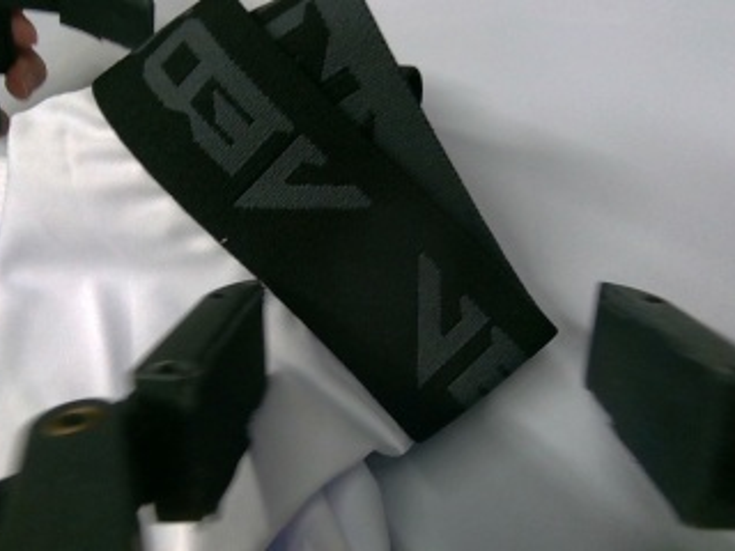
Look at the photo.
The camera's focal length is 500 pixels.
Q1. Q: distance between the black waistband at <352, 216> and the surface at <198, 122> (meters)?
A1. 0.035 m.

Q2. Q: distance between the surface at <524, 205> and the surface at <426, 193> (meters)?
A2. 0.043 m.

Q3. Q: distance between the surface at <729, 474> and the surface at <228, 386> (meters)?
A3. 0.068 m.

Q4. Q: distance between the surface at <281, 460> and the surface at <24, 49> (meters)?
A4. 0.233 m.

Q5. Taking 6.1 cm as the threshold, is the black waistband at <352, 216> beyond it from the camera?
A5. Yes.

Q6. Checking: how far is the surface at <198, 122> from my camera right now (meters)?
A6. 0.097 m.

